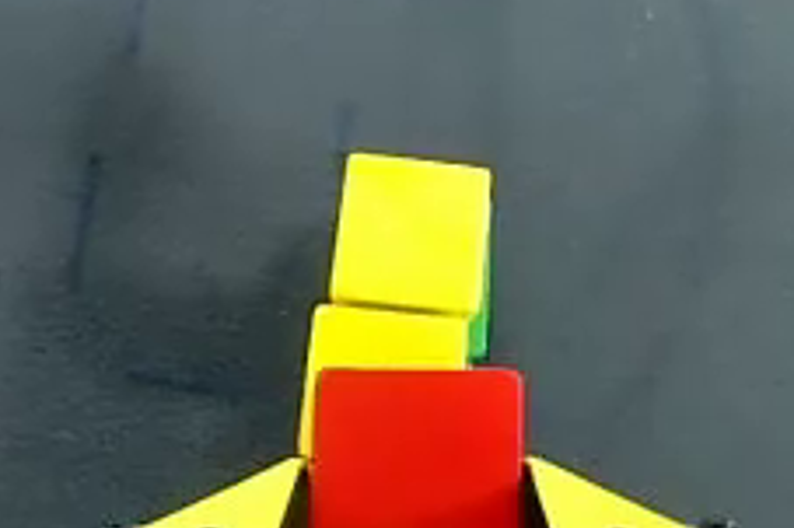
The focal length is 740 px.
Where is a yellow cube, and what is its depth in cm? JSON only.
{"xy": [414, 218], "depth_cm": 15.0}
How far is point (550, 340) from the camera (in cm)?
23.2
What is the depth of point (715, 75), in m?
0.270
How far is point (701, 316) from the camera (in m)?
0.238
